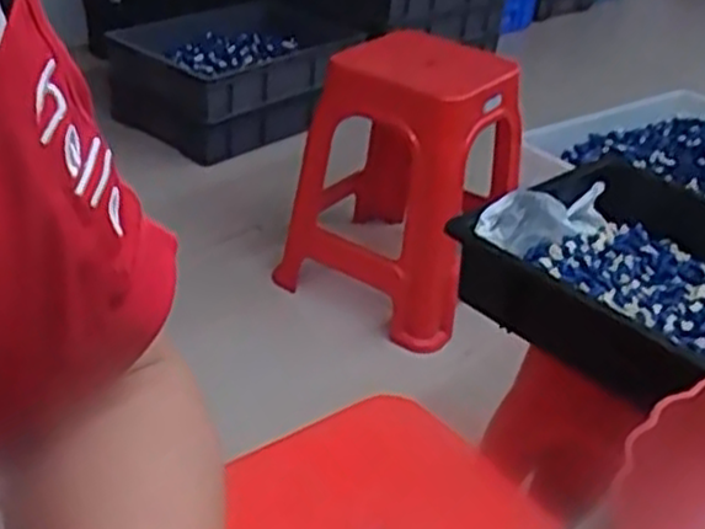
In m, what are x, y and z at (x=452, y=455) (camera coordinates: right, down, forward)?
(0.088, 0.169, 0.794)

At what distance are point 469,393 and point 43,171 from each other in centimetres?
144.0

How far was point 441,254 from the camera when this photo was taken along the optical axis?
1542 millimetres

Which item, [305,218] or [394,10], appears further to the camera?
[394,10]

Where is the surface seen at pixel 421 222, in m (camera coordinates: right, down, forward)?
(0.119, -0.073, 1.551)

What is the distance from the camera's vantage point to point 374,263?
163.6cm

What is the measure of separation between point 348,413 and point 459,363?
91.3 cm

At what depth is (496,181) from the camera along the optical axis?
5.898ft

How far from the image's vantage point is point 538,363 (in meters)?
0.922

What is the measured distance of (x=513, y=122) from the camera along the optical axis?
1658 millimetres

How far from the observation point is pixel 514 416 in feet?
3.241

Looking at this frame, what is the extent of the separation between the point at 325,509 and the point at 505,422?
346 millimetres

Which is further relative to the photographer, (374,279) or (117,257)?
(374,279)

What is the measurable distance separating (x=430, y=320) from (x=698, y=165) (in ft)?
2.569

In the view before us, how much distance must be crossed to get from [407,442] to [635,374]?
21.0cm

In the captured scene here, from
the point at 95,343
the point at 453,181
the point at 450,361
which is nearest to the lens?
the point at 95,343

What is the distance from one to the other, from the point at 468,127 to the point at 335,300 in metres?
0.422

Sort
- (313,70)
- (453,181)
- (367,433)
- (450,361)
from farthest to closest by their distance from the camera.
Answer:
1. (313,70)
2. (450,361)
3. (453,181)
4. (367,433)

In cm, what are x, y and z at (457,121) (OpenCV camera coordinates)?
(17.7, -24.3, 152.5)

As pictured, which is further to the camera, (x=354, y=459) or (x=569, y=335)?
(x=569, y=335)

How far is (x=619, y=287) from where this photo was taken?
0.999m

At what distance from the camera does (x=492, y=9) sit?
2.794 metres

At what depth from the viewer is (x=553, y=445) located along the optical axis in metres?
0.943
